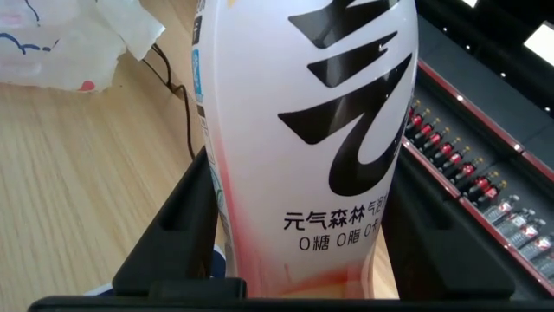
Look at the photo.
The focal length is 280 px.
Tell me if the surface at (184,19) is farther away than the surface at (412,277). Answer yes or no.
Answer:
Yes
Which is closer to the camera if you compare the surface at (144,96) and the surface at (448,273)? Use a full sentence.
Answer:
Comparing the surface at (144,96) and the surface at (448,273), the smaller distance from the camera belongs to the surface at (448,273).
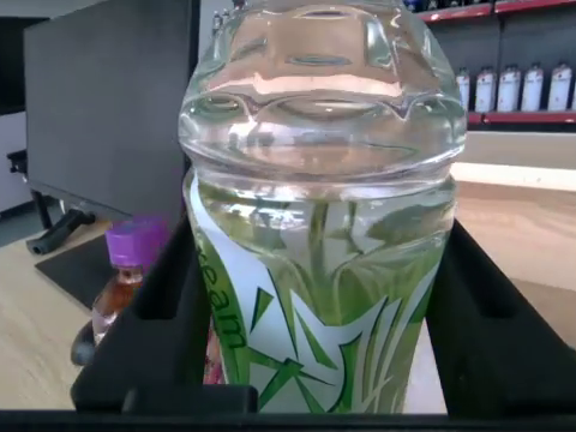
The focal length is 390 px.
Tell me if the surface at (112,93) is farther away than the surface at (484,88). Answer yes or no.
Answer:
No
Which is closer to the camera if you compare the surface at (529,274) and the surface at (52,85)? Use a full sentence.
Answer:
Comparing the surface at (529,274) and the surface at (52,85), the smaller distance from the camera belongs to the surface at (529,274).
